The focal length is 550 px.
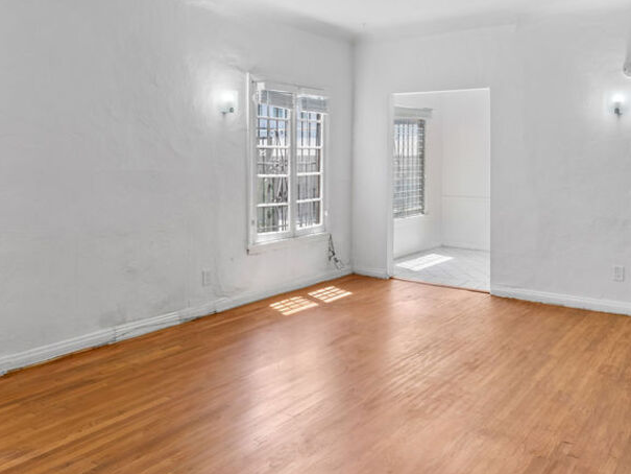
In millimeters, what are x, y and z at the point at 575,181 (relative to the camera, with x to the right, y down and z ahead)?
(2536, -538, 5004)

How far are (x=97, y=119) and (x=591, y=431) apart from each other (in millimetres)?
3935

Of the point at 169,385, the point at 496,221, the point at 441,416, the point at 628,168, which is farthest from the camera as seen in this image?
the point at 496,221

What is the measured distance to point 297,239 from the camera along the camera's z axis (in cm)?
607

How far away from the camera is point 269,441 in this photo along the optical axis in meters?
2.93

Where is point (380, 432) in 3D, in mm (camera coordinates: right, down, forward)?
(352, 1007, 2936)

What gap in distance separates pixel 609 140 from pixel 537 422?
307cm

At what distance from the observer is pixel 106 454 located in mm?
2911

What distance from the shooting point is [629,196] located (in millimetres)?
4722

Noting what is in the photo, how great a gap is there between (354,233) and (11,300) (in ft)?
12.3

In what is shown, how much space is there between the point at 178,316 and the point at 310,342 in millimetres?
1304

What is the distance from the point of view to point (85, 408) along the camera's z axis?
3444mm

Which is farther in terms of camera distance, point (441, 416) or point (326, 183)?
point (326, 183)

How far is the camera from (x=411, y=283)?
20.8ft

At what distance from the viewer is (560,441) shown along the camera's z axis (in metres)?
2.73

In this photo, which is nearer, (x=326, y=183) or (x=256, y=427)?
(x=256, y=427)

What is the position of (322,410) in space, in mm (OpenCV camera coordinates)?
(62, 972, 3236)

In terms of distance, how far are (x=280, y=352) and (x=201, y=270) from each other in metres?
1.36

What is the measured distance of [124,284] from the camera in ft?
15.3

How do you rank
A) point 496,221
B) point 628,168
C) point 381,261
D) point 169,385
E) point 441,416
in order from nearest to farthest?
point 441,416 → point 169,385 → point 628,168 → point 496,221 → point 381,261

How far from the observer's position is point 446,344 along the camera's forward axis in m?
4.24

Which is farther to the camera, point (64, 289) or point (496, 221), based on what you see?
point (496, 221)

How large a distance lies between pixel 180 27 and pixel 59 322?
99.7 inches
